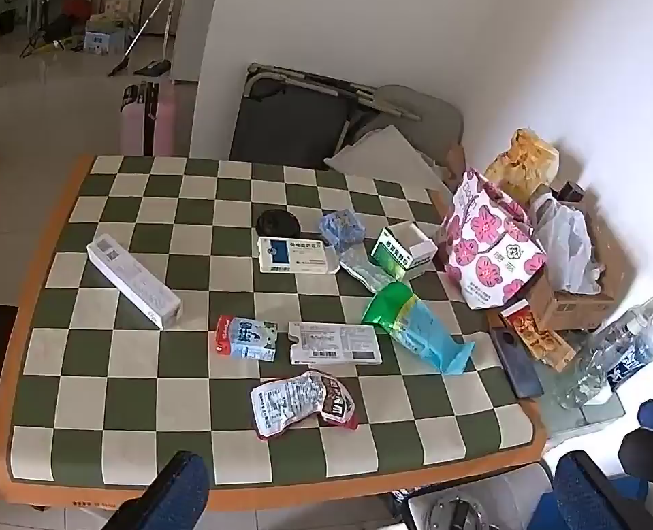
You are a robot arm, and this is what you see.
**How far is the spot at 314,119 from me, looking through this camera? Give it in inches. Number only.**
53.8

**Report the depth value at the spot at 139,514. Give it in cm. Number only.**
7.8

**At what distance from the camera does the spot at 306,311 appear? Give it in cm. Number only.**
65.0

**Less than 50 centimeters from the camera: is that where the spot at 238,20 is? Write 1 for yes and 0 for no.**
0

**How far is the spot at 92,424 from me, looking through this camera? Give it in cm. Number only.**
44.0

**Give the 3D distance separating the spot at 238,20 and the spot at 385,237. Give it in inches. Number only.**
38.6

